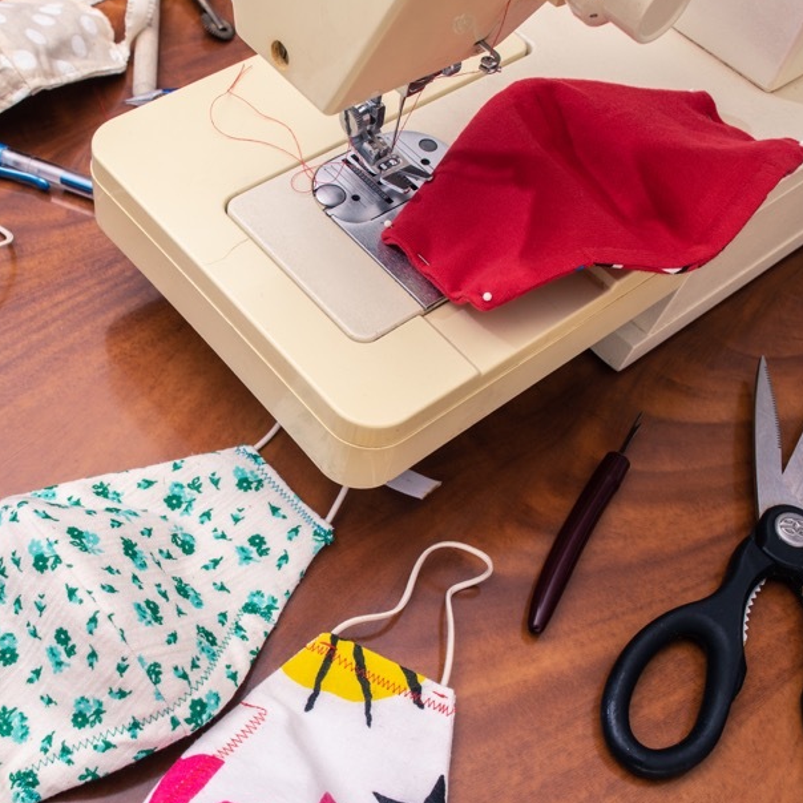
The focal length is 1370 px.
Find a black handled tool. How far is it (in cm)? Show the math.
Position in the image: (576, 533)
Opposite edges: (531, 632), (637, 418)
Size in pixels = sqrt((637 - 531)^2 + (632 - 418)^2) = 239 px
Actual size: about 10.2 cm
Depth = focal length * actual size / size in pixels = 1370 * 10.2 / 239 = 58.5 cm
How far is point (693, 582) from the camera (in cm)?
58.2
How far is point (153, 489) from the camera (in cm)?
58.4
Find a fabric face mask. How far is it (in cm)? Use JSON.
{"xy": [65, 638], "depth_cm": 51.6}
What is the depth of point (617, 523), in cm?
59.8
